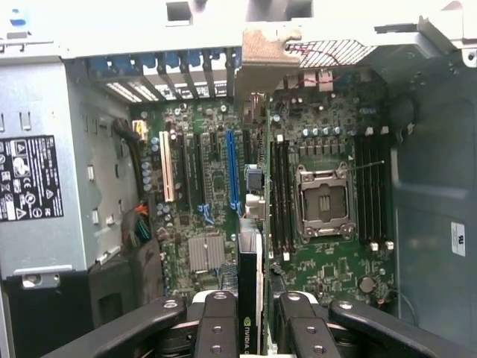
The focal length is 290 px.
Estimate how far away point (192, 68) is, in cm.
26.1
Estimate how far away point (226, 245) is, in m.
0.38
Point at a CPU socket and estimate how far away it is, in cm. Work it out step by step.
Pixel: (323, 203)
Edges: (322, 171), (326, 235)
Size in the image = √((326 - 322)² + (235 - 171)²) = 64 px
Physical size ≈ 8.3 cm
Depth = focal length · physical size / size in the image = 290 · 8.3 / 64 = 37.6 cm
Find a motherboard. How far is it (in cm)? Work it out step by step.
Pixel: (323, 141)
Edges: (150, 220), (389, 181)
Size in the image = √((389 - 150)² + (220 - 181)²) = 242 px
Physical size ≈ 31.1 cm
Depth = focal length · physical size / size in the image = 290 · 31.1 / 242 = 37.3 cm
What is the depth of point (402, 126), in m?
0.35
